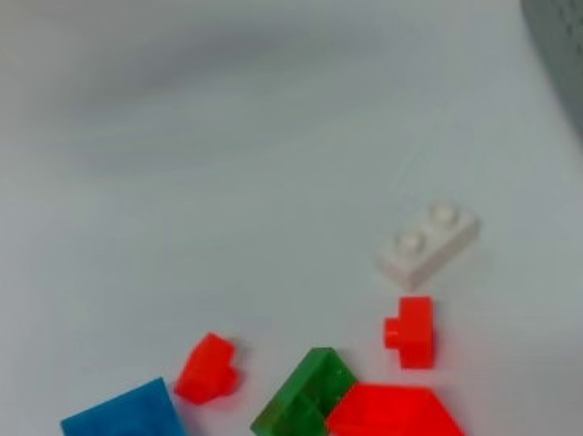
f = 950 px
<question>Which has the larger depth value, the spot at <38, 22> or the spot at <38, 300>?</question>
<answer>spot at <38, 22></answer>
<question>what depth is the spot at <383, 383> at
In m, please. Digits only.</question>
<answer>0.278</answer>
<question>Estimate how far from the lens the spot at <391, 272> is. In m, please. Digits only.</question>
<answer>0.302</answer>
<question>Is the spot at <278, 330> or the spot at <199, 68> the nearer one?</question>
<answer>spot at <278, 330></answer>
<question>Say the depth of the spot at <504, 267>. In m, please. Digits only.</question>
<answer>0.301</answer>
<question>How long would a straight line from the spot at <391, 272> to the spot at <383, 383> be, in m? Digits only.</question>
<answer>0.039</answer>
